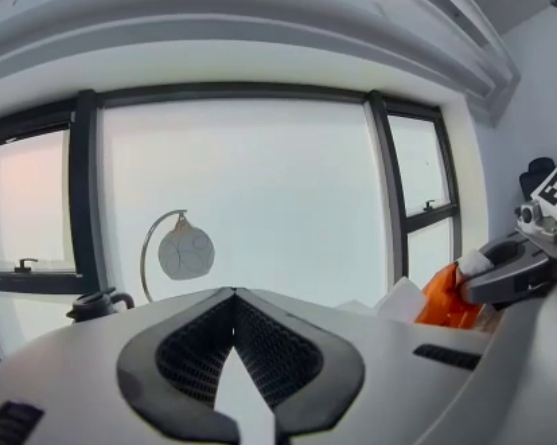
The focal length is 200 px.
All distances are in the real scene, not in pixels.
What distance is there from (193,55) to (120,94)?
1.374ft

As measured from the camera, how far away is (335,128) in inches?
45.30

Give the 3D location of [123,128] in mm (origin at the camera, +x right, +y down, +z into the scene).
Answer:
(-726, -438, 714)

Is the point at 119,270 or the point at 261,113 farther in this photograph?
the point at 261,113

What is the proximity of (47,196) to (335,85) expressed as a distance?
5.479ft

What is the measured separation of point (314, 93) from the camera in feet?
3.360

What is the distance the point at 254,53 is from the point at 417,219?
1464 millimetres

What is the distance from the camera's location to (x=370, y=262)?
4.278 ft

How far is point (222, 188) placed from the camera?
917 millimetres

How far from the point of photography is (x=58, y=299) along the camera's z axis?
616 millimetres

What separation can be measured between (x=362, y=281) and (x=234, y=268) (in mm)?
816

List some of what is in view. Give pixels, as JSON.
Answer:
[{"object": "orange pack", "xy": [444, 300]}]

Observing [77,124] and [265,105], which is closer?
[77,124]

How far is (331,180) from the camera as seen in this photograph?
1.147 m

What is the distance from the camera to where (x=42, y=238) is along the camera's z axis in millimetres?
575

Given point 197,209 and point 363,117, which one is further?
point 363,117

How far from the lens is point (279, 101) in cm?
100.7

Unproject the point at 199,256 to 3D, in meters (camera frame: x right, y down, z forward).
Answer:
(-0.166, 0.076, 0.417)
